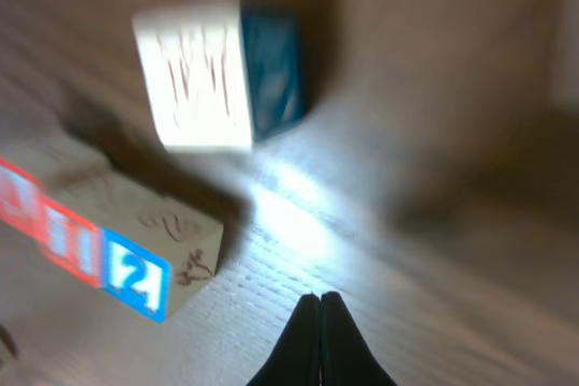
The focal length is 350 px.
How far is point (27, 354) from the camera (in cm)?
24.9
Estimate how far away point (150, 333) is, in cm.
18.4
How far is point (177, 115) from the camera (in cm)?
9.2
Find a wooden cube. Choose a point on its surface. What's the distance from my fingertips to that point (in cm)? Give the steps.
Where the fingertips would meet: pixel (314, 319), depth: about 9.5 cm
Wooden cube: pixel (162, 246), depth: about 11.8 cm
Forward = object depth - fingertip depth = 11.8 - 9.5 = 2.3 cm
Right of the fingertips: about -5.2 cm
Down from the fingertips: about -1.6 cm
Straight-line distance = sqrt(forward^2 + right^2 + down^2) = sqrt(2.3^2 + (-5.2)^2 + (-1.6)^2) = 5.9 cm
